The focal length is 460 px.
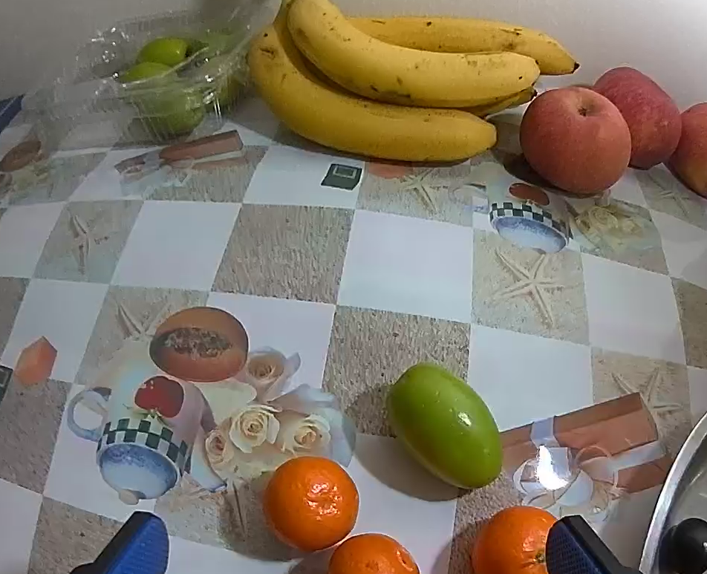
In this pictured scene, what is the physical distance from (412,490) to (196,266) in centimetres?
16.0

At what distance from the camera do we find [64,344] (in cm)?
21.6

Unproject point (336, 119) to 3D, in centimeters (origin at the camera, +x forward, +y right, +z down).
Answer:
(26.8, -1.0, -10.4)

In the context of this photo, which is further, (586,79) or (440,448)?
(586,79)

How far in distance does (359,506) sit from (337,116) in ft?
0.715

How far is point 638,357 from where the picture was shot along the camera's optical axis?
20.8 cm

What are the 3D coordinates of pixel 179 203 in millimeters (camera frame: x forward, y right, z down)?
(265, -106, -55)

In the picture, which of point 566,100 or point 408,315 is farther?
point 566,100

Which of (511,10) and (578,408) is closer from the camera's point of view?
(578,408)

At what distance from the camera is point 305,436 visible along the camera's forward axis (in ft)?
0.620

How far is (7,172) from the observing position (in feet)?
1.019

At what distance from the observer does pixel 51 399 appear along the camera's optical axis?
0.199 meters

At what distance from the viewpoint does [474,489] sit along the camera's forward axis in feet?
0.538

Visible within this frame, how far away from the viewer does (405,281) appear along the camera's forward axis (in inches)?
9.03

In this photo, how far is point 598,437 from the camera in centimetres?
18.6

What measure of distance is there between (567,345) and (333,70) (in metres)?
0.205

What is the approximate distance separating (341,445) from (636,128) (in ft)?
0.948

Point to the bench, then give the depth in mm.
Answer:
(405,275), 231 mm
